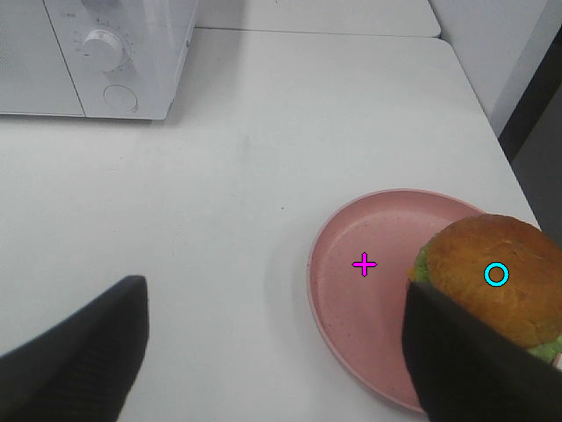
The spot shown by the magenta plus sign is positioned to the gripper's right.
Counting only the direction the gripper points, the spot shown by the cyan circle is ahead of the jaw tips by 15.7 cm.
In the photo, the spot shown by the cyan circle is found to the right of the gripper.
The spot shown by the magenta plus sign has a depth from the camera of 40.6 cm.
